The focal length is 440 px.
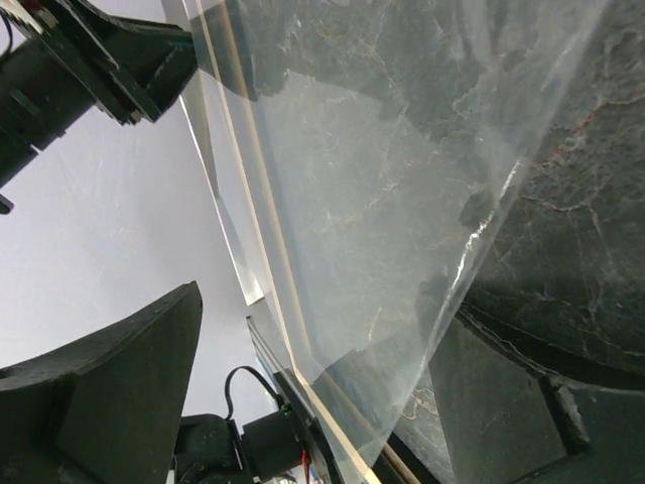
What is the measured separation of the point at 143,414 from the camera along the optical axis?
9.6 centimetres

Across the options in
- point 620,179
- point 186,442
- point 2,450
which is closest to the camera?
point 2,450

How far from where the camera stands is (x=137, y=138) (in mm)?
687

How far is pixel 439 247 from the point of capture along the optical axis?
138 mm

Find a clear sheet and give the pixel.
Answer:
[372,202]

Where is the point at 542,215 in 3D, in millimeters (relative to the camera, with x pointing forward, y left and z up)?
(97, -49, 6)

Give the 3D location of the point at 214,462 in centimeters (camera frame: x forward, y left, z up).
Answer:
(42.4, 10.7, -21.7)

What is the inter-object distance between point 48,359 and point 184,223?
67.0 cm

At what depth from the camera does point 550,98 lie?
87 mm

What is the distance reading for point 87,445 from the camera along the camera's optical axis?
73mm

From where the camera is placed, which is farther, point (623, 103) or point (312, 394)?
point (312, 394)

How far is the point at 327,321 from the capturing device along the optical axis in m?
0.283

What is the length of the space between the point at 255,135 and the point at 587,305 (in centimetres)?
26.4

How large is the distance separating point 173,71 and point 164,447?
11.63 inches

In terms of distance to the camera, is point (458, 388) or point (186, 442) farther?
point (186, 442)

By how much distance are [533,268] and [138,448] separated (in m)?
0.099

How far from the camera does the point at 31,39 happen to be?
0.927ft

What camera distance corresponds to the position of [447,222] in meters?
0.130
